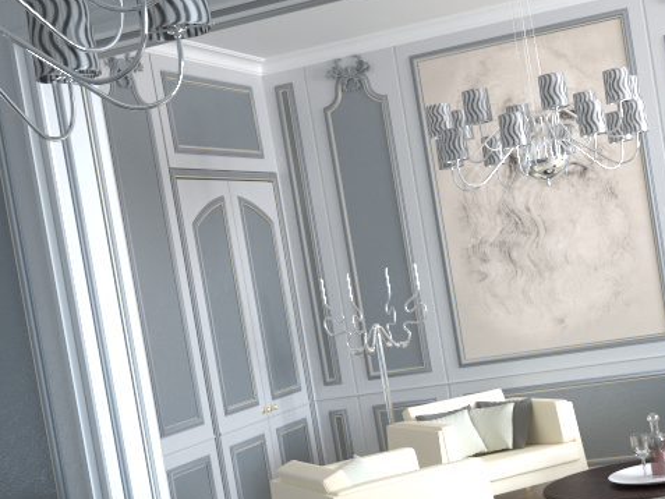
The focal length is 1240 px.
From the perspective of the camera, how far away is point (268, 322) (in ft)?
23.7

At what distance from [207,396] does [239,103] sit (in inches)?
72.0

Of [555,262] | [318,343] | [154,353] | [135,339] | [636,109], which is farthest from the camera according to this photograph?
[318,343]

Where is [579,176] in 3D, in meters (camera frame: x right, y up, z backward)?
(1.39, 0.41, -6.89)

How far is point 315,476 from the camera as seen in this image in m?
4.89

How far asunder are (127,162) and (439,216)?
1.94 meters

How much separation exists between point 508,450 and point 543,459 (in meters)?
0.32

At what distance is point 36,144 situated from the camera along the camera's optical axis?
3.93 m

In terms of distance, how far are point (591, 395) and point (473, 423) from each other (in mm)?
795

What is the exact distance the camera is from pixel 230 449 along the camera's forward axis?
6600 mm

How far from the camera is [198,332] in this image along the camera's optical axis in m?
6.51

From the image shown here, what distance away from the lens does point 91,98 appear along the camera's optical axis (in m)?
4.13

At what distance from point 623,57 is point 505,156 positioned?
5.35 feet

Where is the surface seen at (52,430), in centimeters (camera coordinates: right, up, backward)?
(-87, -57, -393)

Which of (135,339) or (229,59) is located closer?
(135,339)

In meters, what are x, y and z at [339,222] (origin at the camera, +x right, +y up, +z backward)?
(0.05, 0.16, -7.49)

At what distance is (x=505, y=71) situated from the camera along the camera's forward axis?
7.04 meters

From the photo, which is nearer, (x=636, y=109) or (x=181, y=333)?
(x=636, y=109)

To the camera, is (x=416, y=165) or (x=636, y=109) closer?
(x=636, y=109)

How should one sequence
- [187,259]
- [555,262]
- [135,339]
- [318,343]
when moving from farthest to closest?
[318,343] → [555,262] → [187,259] → [135,339]

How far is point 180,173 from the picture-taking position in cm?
659

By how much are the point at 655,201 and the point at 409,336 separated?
1.55 metres

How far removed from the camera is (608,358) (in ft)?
22.5
